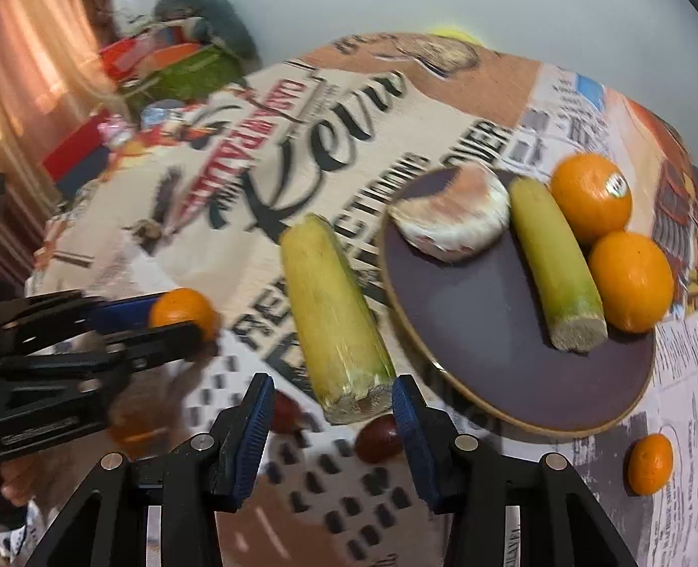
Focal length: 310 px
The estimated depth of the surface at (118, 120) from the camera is 0.616 m.
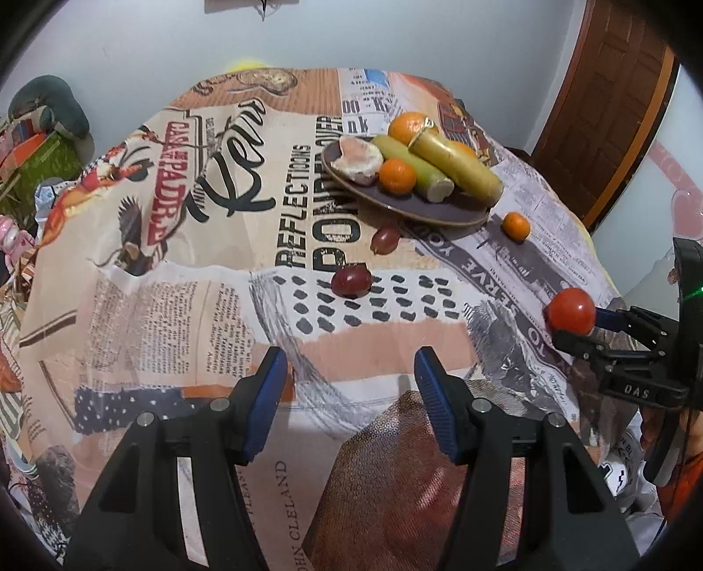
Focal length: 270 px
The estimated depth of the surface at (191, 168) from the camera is 0.262 m.
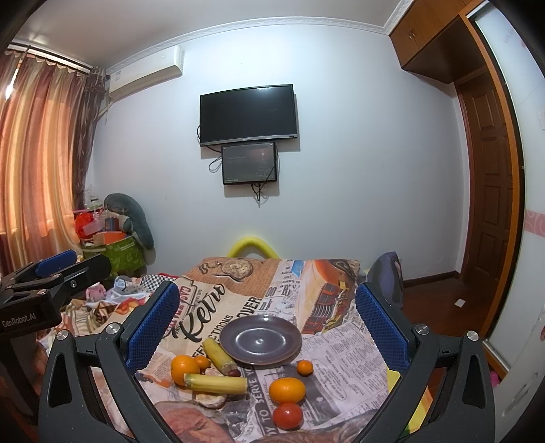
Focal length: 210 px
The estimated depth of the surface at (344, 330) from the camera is 0.470 m.
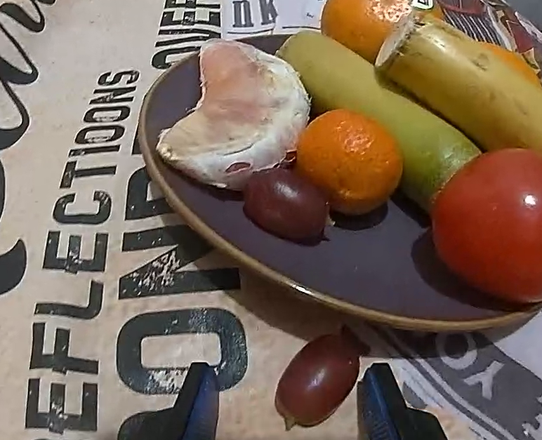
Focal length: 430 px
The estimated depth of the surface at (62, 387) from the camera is 0.114 m.
